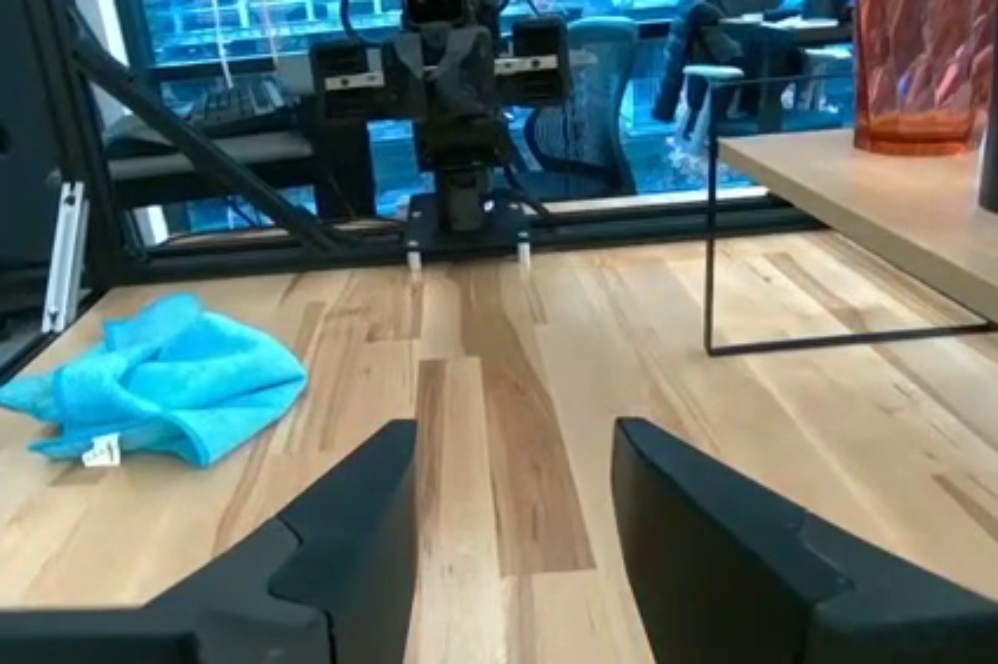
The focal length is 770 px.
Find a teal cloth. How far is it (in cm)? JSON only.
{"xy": [189, 380], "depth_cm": 48.8}
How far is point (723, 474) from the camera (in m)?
0.086
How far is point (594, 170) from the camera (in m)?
2.863
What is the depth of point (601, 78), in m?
2.858
